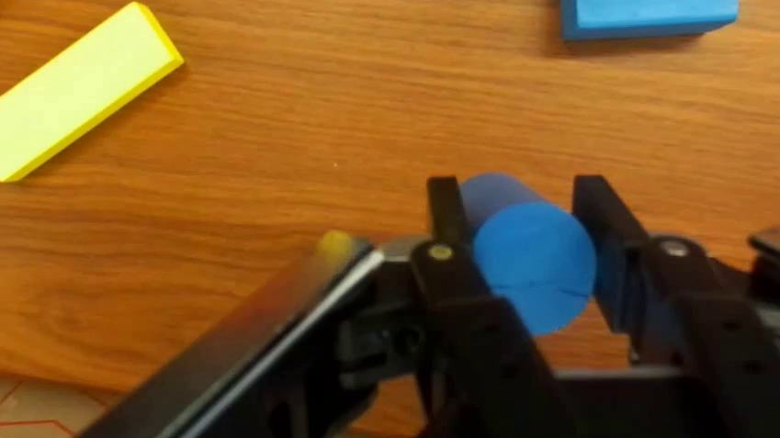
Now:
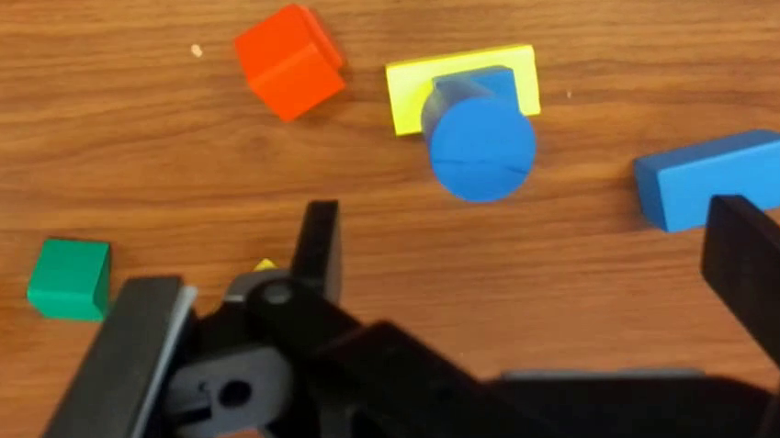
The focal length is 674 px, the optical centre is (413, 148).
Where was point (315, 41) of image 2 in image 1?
out of view
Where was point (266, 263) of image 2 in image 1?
[147, 10]
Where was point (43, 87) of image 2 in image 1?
out of view
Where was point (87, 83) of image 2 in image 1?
out of view
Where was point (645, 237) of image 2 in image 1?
[561, 65]
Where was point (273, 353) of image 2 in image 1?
on the gripper
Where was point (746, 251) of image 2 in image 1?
on the gripper
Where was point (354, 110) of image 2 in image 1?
out of view
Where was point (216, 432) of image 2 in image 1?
on the gripper
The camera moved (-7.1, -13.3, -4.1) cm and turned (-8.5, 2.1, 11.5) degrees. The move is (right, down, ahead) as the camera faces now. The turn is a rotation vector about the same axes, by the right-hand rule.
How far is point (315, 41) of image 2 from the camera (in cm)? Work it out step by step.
Match in image 1: out of view, so can't triangulate
Depth by eye: about 26.2 cm
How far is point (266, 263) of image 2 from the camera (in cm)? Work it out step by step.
Match in image 1: (147, 10)
Lens distortion: small
With the camera's turn undone = (147, 10) rotated by (8.5, -2.1, -11.5) degrees = (74, -38)
Shift in y = -38 - 263 = -301 px
Pixels from centre = -38 - 148 = -186 px
Depth = (focal length * move down - pixels from centre * move ahead) / shift = (674 * (-13.3) - (-186) * (-4.1)) / (-301) = (-8964.2 - 762.6) / (-301) = -9726.8 / (-301) = 32.3 cm
